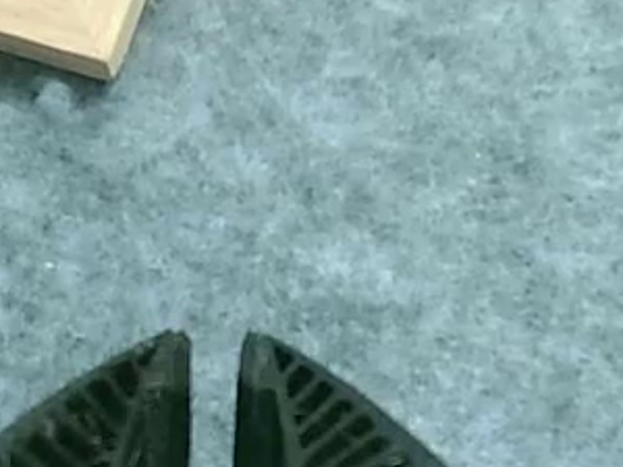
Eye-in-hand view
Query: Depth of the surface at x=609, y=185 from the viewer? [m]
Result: around 0.155 m
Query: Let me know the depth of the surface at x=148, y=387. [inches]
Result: around 4.4 in
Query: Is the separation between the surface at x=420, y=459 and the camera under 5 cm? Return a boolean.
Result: false
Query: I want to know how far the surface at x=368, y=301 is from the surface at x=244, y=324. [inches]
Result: around 0.8 in
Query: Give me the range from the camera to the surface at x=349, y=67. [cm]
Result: around 15.4 cm
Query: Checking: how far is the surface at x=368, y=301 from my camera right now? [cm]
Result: around 14.7 cm
